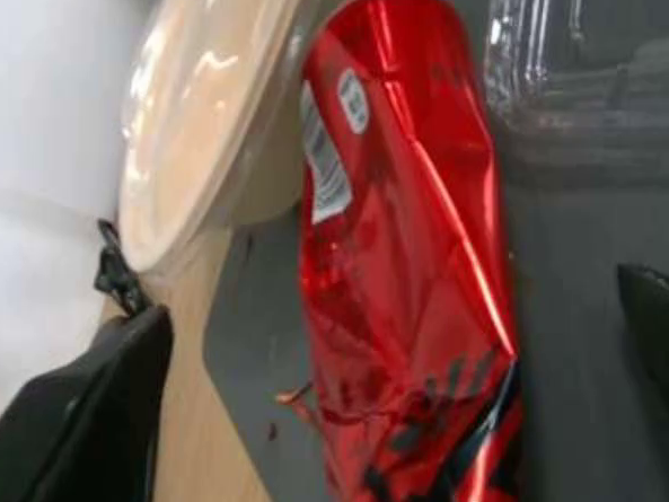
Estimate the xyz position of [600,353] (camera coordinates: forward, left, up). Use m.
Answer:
(0.128, -0.063, -0.018)

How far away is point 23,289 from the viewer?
471 mm

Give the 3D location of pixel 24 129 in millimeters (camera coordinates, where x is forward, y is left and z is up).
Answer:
(429, 240, 71)

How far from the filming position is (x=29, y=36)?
1.351ft

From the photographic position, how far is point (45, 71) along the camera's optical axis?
42.1cm

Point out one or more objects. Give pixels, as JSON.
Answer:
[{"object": "crushed red can", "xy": [410, 329]}]

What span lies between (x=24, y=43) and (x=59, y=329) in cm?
18.8

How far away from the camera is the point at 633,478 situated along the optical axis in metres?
0.117

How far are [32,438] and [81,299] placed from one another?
452mm

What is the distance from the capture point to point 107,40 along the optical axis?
0.431 meters

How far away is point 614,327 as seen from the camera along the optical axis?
0.127m

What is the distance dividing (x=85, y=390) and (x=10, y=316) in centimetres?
45.0

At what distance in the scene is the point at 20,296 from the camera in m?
0.471

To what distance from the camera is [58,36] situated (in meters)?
0.417
